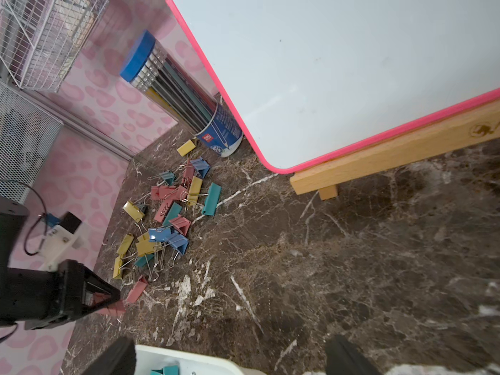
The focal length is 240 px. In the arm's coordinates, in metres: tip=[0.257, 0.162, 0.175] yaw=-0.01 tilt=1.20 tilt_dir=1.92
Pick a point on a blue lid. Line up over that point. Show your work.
Blue lid: at (142, 49)
Where the gripper would land: (364, 370)
Error right in the image ≈ -0.102 m
Error up in the image ≈ 0.320 m
Image right, in the arm's axes = (cos(yaw), sin(yaw)) = (cos(-0.01), sin(-0.01)) = (1.000, -0.010)
Image up, in the arm's axes = (-sin(yaw), cos(yaw)) = (0.010, 1.000)
Move = error right × image right + error up × image up = -0.102 × (1.000, -0.010) + 0.320 × (0.010, 1.000) = (-0.099, 0.321) m
Goal = tip + move = (0.257, 0.162) + (-0.099, 0.321) = (0.158, 0.483) m
Length of the move = √((-0.099)² + 0.321²) = 0.336 m
Lined up before moving (within 0.02 m)? 0.336 ≥ 0.02, so no
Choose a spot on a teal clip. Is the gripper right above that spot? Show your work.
Teal clip: at (215, 190)
Where the gripper would land: (364, 370)
Error right in the image ≈ -0.161 m
Error up in the image ≈ 0.253 m
Image right, in the arm's axes = (cos(yaw), sin(yaw)) = (cos(-0.01), sin(-0.01)) = (1.000, -0.010)
Image up, in the arm's axes = (-sin(yaw), cos(yaw)) = (0.010, 1.000)
Move = error right × image right + error up × image up = -0.161 × (1.000, -0.010) + 0.253 × (0.010, 1.000) = (-0.158, 0.255) m
Goal = tip + move = (0.257, 0.162) + (-0.158, 0.255) = (0.099, 0.417) m
Length of the move = √((-0.158)² + 0.255²) = 0.300 m
Lined up (within 0.02 m)? 0.300 ≥ 0.02, so no
